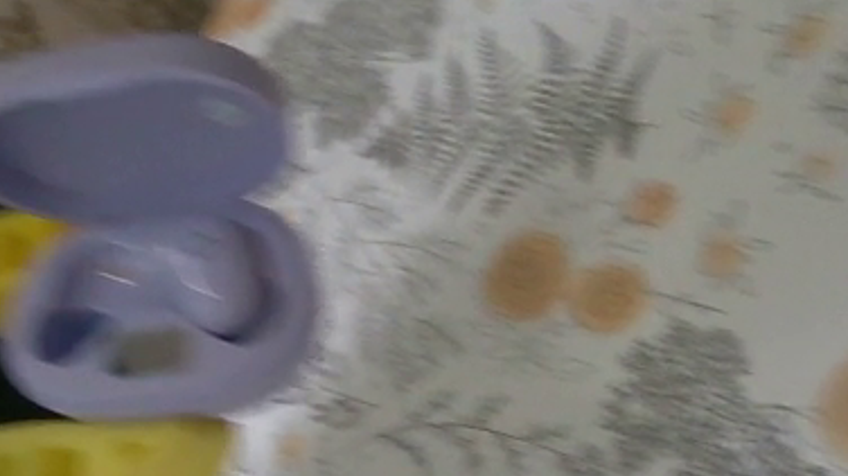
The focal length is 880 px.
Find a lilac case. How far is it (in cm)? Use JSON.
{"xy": [131, 138], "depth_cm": 14.9}
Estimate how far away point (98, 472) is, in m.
0.16
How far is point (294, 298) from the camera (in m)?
0.15
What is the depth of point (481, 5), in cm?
44.1
